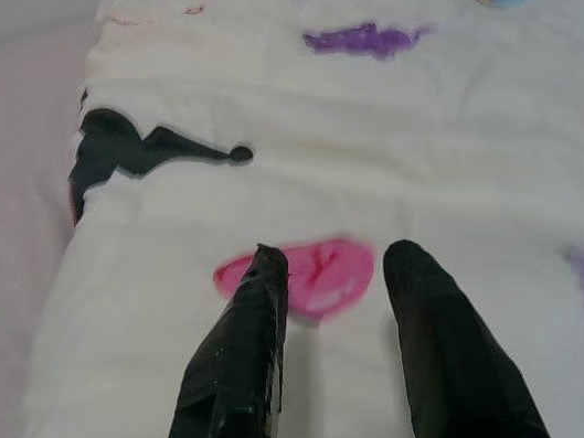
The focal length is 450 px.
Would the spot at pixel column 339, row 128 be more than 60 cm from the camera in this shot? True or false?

false

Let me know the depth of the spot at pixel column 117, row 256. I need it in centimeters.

20.0

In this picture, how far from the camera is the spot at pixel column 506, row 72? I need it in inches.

11.0

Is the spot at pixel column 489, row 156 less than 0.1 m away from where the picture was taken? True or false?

false

